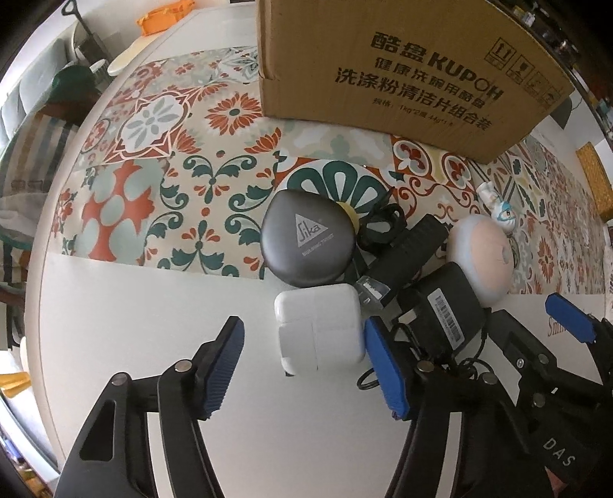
(1) Assess: is the white square charger narrow enough for a finger spread of 2.1 centimetres?
(1) Yes
(2) No
Solution: (2)
(2) Is the width of the dark grey rounded case at [307, 245] larger than 2 centimetres?
(1) Yes
(2) No
Solution: (1)
(3) To place the dark grey rounded case at [307, 245] at the white square charger, would a person move it down or up in the picture?
(1) down
(2) up
Solution: (1)
